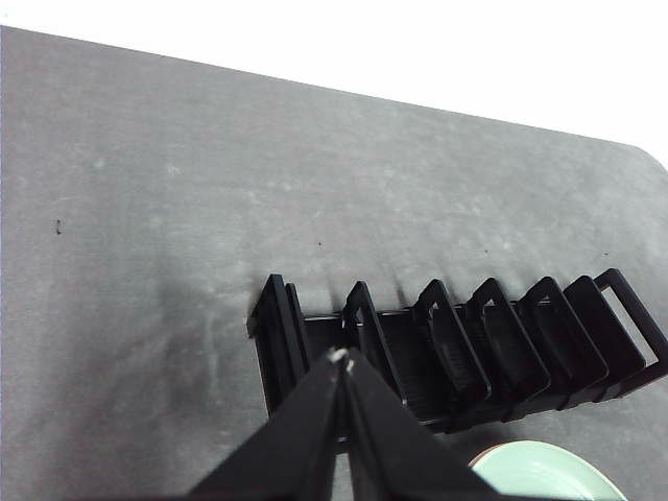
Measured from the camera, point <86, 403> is 33 centimetres away.
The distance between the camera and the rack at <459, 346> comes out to 39 centimetres.
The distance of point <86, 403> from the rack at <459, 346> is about 28 centimetres.
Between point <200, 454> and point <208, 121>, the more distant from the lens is point <208, 121>.
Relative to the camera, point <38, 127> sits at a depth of 46 centimetres.
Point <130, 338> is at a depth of 37 centimetres.
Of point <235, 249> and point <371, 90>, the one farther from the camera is point <371, 90>.
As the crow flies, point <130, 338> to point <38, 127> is 25 centimetres.
